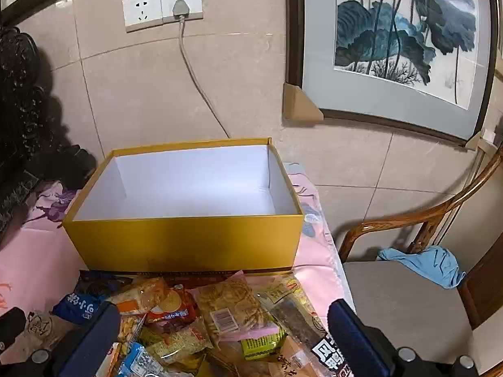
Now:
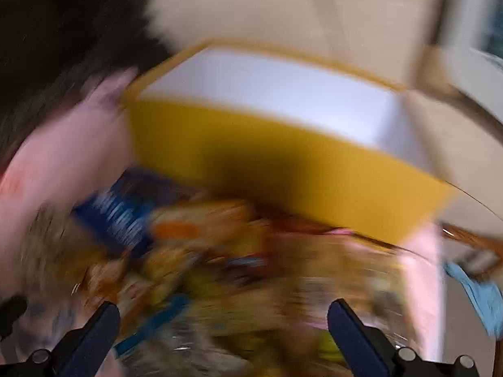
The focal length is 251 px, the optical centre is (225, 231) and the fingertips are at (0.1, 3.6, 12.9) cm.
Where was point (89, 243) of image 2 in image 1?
[72, 329]
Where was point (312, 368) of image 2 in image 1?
[245, 369]
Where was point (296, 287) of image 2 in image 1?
[210, 319]
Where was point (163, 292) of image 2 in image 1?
[128, 346]
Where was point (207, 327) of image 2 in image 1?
[159, 358]
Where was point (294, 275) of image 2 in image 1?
[207, 312]
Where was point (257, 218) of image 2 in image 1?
[175, 284]
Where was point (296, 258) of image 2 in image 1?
[205, 302]
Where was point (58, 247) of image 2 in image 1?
[51, 338]
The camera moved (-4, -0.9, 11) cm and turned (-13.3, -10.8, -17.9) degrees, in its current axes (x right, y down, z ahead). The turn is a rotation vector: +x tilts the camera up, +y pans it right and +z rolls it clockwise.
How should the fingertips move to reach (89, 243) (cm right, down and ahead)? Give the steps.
Match in image 1: (72, 329)
Lens distortion: too large to triangulate
Depth ≈ 21.0 cm
Right of the camera ≈ -12.6 cm
Down from the camera ≈ 1.1 cm
From the fingertips = (right, down, depth) - fingertips = (-12.6, 1.1, 21.0) - (0.1, 3.6, 12.9) = (-12.7, -2.5, 8.1) cm
Would closing now pinch that exact spot? no
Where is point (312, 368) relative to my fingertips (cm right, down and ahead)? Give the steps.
Match in image 1: (245, 369)
Lens distortion: large, but it mostly cancels out here
Corrected for the turn = (245, 369) rotated by (13.3, 10.8, 17.9) degrees = (257, 309)
Shift in y = 309 - 368 = -59 px
Pixels from centre = 309 - 231 = 78 px
Depth = (focal length × move down - pixels from centre × move ahead) / shift = (251 × (-0.9) - 78 × 11) / (-59) = (-225.9 - 858) / (-59) = -1083.9 / (-59) = 18.4 cm
Right of the camera ≈ 7.5 cm
Down from the camera ≈ 11.9 cm
From the fingertips = (right, down, depth) - fingertips = (7.5, 11.9, 18.4) - (0.1, 3.6, 12.9) = (7.4, 8.3, 5.5) cm
Would closing now pinch that exact spot? no
